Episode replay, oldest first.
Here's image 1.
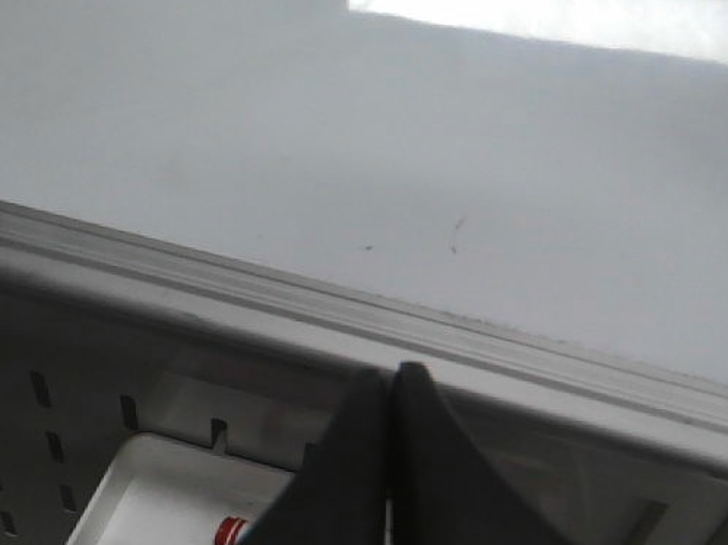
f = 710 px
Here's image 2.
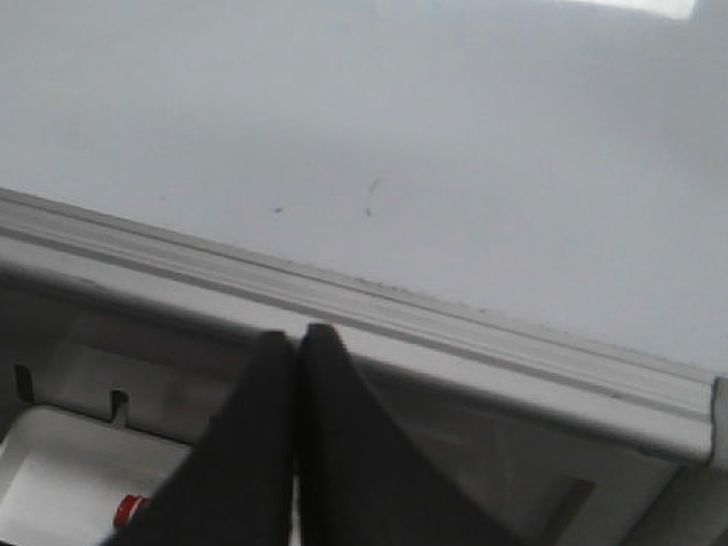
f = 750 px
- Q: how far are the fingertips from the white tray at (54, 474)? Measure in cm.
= 22.9
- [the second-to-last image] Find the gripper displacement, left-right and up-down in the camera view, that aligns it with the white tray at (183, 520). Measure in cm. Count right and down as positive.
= [-8.6, +15.2]
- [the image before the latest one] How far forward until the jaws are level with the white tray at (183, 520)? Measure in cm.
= 14.3
